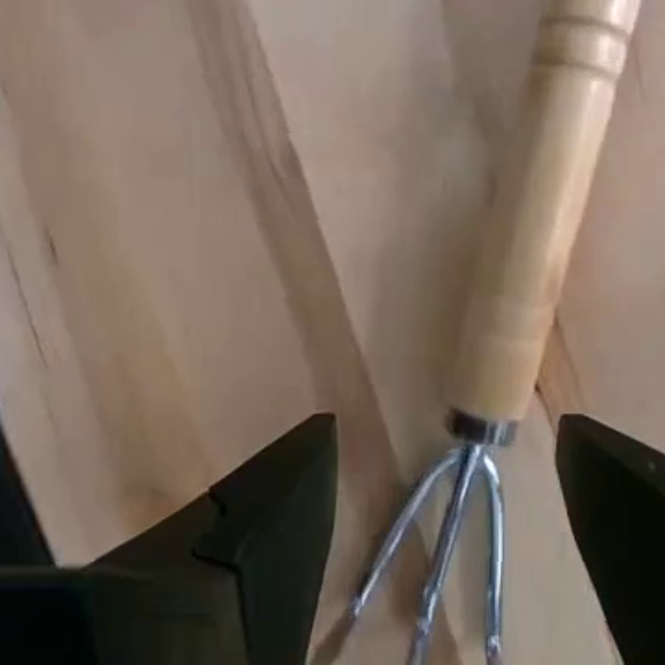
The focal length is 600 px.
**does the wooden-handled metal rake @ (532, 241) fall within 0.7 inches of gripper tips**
No.

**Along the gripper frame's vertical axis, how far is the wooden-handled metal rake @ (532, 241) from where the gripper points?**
1.2 inches up.

